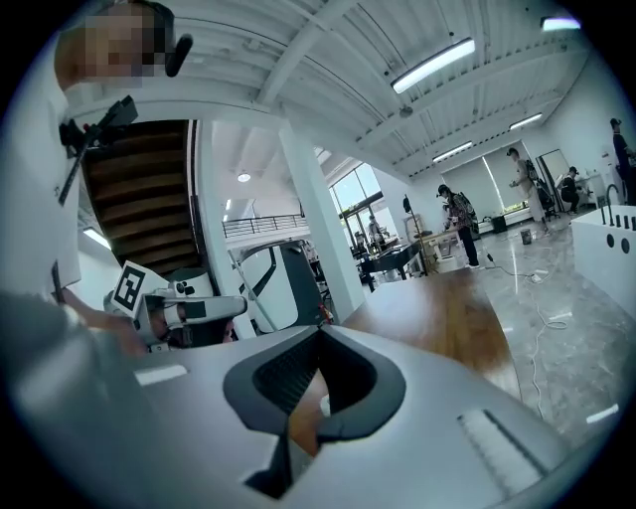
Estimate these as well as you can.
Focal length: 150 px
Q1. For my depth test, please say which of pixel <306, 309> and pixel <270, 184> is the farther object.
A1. Pixel <270, 184>.

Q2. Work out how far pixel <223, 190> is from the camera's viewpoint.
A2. Approx. 549cm.

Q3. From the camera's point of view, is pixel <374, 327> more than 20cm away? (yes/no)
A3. Yes.

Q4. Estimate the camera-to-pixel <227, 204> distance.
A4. Approx. 626cm.

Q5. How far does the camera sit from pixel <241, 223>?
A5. Approx. 658cm.

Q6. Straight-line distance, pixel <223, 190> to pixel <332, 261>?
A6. Approx. 655cm.

